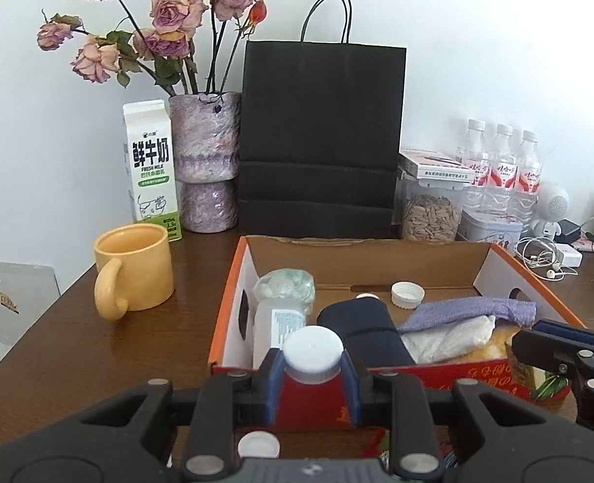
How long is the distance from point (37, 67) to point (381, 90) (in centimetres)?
77.6

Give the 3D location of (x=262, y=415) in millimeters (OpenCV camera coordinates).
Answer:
(-10, 47, 91)

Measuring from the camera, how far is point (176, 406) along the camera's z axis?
88 mm

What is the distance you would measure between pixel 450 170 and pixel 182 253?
0.434m

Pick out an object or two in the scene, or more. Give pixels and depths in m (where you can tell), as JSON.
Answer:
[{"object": "yellow mug", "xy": [134, 274], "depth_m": 0.384}, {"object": "desk", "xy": [71, 343], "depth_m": 0.338}, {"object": "cardboard box", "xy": [365, 254], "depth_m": 0.445}, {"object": "white bottle cap", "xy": [314, 351]}, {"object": "milk carton", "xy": [152, 169], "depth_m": 0.539}, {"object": "black paper bag", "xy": [323, 137], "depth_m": 0.562}]

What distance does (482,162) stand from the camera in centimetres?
61.3

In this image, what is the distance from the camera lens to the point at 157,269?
406 mm

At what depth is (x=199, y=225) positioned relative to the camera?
24.86 inches

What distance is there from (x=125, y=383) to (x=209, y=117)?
0.413m

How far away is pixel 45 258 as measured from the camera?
81.8 centimetres

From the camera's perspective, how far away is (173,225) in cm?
59.1

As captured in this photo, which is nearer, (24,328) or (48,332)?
(48,332)

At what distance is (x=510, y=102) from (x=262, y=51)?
0.483 metres

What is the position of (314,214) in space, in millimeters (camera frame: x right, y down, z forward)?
(29, -45, 605)

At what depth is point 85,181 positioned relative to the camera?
731 mm

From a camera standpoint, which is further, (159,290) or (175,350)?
(159,290)

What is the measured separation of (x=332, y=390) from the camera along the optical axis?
0.232 m

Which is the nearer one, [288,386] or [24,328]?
[288,386]
